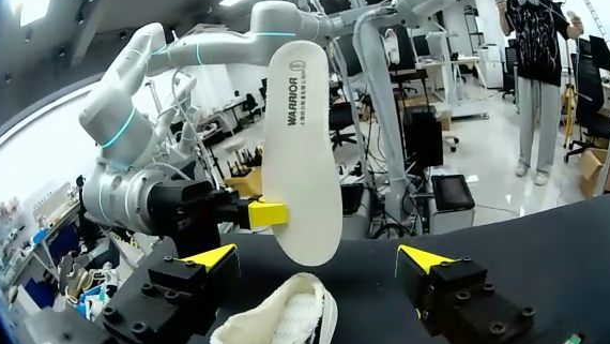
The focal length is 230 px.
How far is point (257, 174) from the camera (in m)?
2.314
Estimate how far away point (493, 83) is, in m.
3.249
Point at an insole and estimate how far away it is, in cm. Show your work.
Position in the image: (299, 164)
Edge pixels: (263, 157), (330, 150)
Span in the image = √((330 - 263)² + (157 - 150)²) = 67 px
True span ≈ 7.0 cm
Distance from the camera = focal length × true span / span in the image = 230 × 7.0 / 67 = 24.0 cm
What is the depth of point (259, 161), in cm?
245.2
